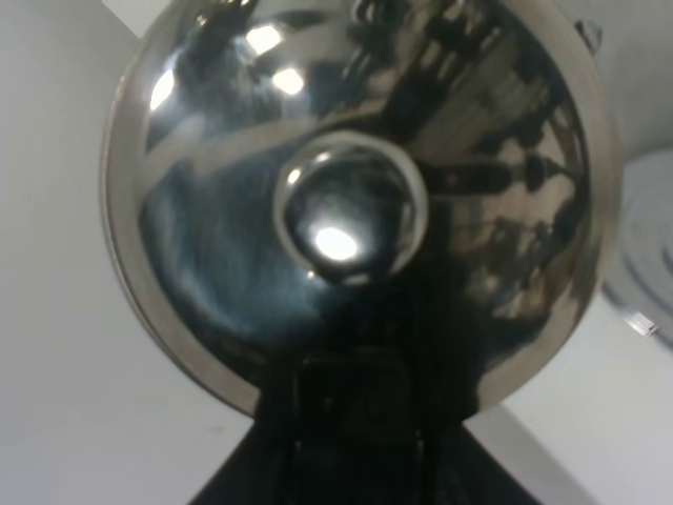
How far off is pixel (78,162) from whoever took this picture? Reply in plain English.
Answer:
The depth of pixel (78,162) is 37.2 centimetres.
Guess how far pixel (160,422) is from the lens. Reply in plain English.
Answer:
Measured from the camera, pixel (160,422) is 35.8 centimetres away.
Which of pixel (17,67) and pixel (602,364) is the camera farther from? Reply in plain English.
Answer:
In terms of distance to the camera, between pixel (17,67) and pixel (602,364) the larger belongs to pixel (17,67).
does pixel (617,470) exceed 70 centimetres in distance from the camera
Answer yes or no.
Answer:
no
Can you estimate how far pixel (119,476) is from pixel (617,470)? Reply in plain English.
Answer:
The distance of pixel (617,470) from pixel (119,476) is about 28.5 centimetres.
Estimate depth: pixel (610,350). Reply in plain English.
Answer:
Pixel (610,350) is at a depth of 30.0 centimetres.
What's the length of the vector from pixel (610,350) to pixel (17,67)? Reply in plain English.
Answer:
Taking depth into account, pixel (610,350) and pixel (17,67) are 35.2 centimetres apart.
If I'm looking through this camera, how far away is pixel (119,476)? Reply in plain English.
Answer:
Pixel (119,476) has a depth from the camera of 34.7 centimetres.
